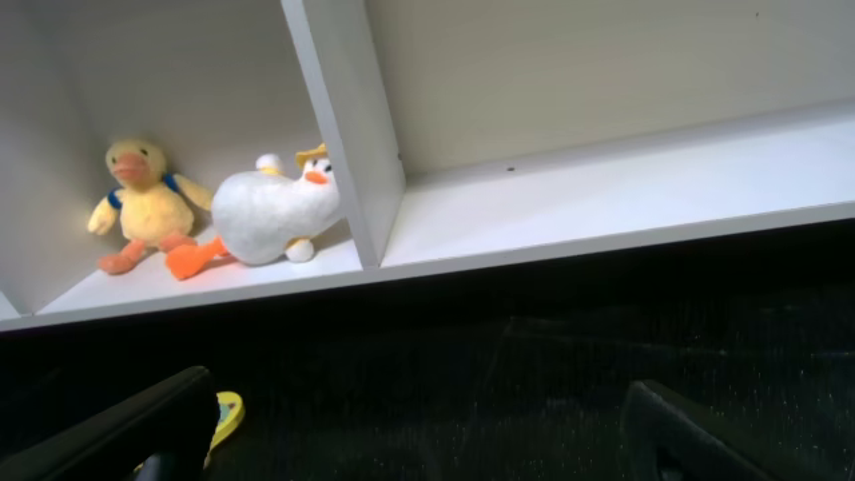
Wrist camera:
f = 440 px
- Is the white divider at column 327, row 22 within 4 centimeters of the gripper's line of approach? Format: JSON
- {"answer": false}
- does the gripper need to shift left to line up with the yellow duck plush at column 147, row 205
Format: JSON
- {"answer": true}
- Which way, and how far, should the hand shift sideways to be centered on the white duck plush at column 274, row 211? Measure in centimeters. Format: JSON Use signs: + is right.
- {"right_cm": -12.0}
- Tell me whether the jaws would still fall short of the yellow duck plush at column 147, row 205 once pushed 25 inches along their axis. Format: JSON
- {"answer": false}
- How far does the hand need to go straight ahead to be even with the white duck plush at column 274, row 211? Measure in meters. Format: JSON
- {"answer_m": 0.231}
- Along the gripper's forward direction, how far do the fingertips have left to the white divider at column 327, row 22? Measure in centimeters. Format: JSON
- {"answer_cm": 24.3}
